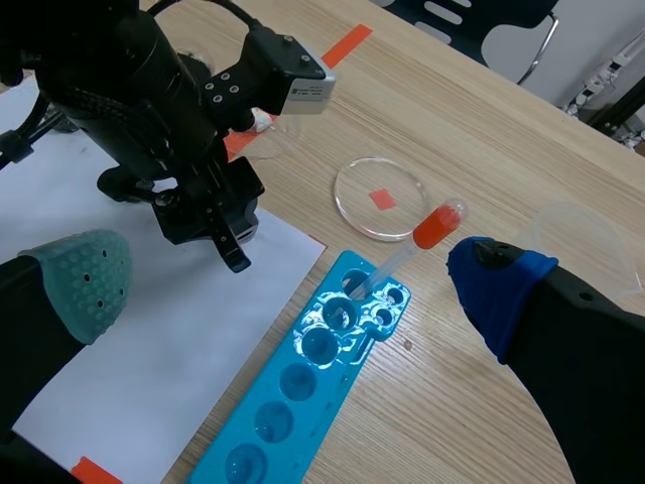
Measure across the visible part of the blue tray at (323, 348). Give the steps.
True span ≈ 5.5 cm
Edges: (267, 364), (337, 412)
Apparent span = √((337 - 267)² + (412 - 364)²) = 85 px
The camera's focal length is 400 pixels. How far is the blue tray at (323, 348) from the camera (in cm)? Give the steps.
Distance = focal length × true span / apparent span = 400 × 5.5 / 85 = 25.9 cm
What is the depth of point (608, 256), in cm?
40.6
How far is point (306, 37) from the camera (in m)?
0.468
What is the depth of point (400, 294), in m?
0.263
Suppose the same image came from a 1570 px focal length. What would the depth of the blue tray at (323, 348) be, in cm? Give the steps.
Distance = focal length × true span / apparent span = 1570 × 5.5 / 85 = 101.6 cm
